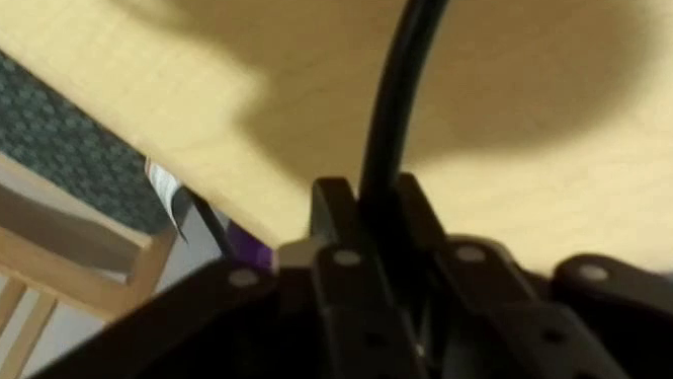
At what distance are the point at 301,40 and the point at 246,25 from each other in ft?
0.085

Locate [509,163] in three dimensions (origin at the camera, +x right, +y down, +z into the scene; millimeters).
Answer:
(83, -13, 378)

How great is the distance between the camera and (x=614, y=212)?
0.393 metres

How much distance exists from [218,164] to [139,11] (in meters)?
0.103

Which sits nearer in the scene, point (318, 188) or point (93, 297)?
point (318, 188)

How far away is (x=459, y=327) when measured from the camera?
0.123 m

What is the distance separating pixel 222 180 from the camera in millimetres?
418

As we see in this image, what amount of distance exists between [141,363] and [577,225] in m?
0.340

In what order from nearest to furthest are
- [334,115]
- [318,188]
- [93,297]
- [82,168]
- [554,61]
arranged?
[318,188] < [554,61] < [334,115] < [82,168] < [93,297]

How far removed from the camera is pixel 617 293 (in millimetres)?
124

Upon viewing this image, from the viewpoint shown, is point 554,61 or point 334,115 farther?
point 334,115

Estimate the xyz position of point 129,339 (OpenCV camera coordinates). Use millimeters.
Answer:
(-29, 21, 103)

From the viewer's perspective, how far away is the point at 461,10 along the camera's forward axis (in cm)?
31.8

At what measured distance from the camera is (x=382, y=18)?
32.6cm

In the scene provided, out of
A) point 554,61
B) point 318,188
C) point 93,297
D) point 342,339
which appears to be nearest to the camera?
point 342,339

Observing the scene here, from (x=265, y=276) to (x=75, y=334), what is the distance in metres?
0.980

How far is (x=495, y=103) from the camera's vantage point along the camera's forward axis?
35.3cm

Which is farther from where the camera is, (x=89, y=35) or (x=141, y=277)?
(x=141, y=277)

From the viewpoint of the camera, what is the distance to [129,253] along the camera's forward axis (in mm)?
1073

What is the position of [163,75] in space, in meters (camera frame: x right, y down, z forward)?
(-0.087, -0.058, 0.365)

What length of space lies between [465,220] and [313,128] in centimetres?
10.0

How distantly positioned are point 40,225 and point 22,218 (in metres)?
0.027

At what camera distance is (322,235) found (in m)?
0.151
